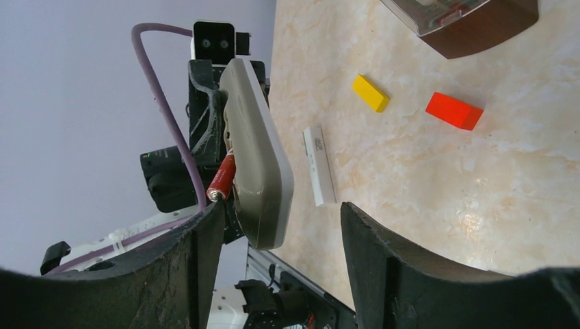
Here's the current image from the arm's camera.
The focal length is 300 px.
If a tracker's offset is estimated x minus true x (rightward positive), and it put the estimate on the white bar when the truth was the red battery @ x=221, y=177, is the offset positive or negative?
Answer: Positive
For a vector drawn from the white bar to the red battery @ x=221, y=177 in image coordinates, does its horizontal component point right or left?
Answer: Left
Is the claim 'the white bar is nearer the camera than the remote' true?
Answer: No
A rope from the camera is just long enough to reach the white bar. Would it reach the remote too?
Answer: Yes
